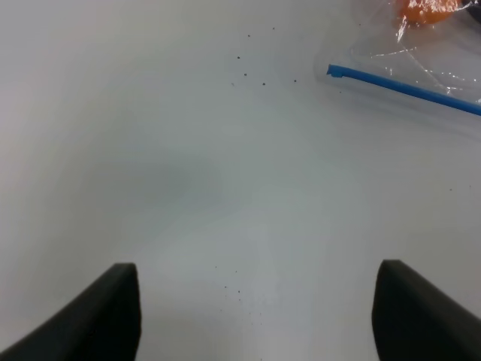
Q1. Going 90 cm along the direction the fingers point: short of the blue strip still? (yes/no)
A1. No.

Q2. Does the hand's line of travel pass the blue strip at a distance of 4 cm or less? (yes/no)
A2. No.

